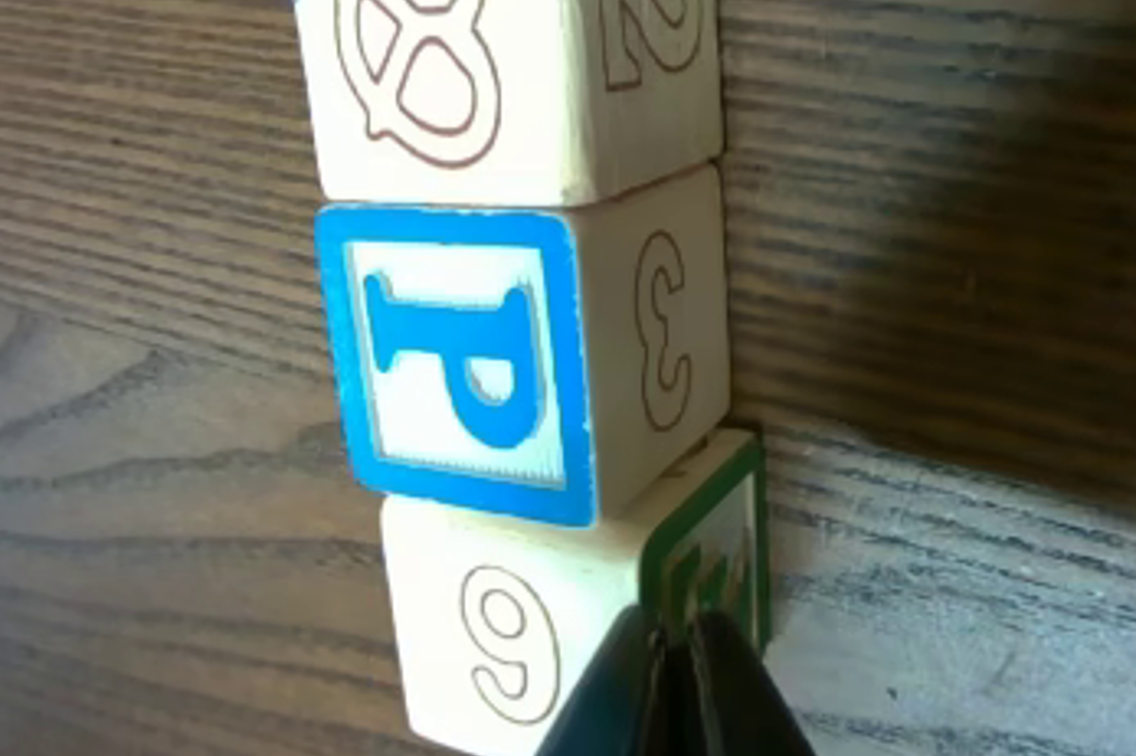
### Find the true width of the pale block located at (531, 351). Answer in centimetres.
4.0 centimeters

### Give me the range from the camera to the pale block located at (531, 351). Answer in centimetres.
9.6 centimeters

